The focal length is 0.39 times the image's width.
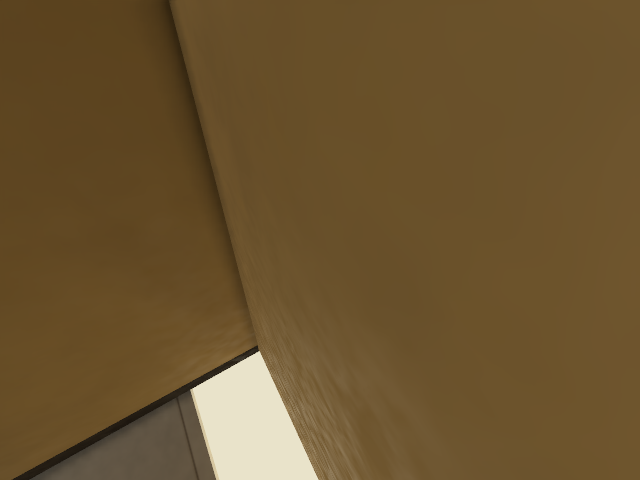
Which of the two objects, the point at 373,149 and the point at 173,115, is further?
the point at 173,115

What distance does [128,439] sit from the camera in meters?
0.959

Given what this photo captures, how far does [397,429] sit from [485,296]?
5.40 inches

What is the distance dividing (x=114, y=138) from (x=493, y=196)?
421 mm

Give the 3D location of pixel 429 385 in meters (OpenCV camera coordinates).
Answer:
(0.049, 0.065, 0.118)

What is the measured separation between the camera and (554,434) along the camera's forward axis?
2.90 inches

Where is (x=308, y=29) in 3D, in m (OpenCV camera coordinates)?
(-0.004, -0.080, 0.101)

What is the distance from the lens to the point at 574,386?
64mm

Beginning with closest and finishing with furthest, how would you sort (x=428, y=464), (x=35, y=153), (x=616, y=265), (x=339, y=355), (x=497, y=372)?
(x=616, y=265) < (x=497, y=372) < (x=428, y=464) < (x=339, y=355) < (x=35, y=153)

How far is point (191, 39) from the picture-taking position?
0.253 metres

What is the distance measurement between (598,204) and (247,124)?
0.204 m

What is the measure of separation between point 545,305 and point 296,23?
12.8 centimetres

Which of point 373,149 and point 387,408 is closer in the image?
point 373,149

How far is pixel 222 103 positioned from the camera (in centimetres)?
24.1

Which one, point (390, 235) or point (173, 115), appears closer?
point (390, 235)

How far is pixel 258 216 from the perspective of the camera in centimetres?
28.0

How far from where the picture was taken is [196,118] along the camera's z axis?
1.209 feet

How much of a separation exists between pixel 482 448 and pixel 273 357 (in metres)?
0.687

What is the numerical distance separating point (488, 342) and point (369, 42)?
0.098 meters

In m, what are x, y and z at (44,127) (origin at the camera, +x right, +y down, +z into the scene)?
(-0.304, -0.124, 0.292)

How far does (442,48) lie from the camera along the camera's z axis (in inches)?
2.45

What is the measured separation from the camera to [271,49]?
0.130 metres

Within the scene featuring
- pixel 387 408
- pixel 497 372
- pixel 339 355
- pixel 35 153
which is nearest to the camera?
pixel 497 372
